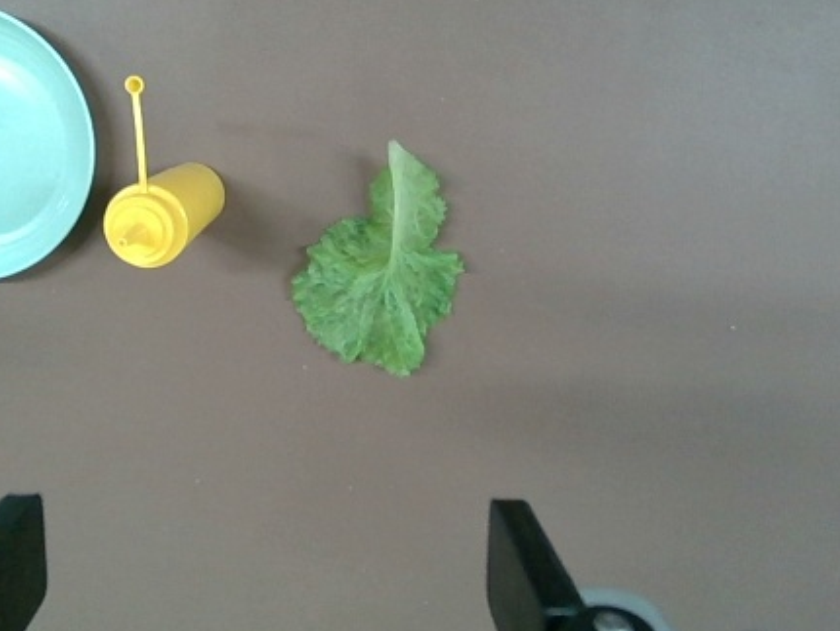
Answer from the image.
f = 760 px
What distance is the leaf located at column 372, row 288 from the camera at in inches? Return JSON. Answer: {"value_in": 21.6}
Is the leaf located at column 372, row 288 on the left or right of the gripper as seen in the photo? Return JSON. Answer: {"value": "right"}
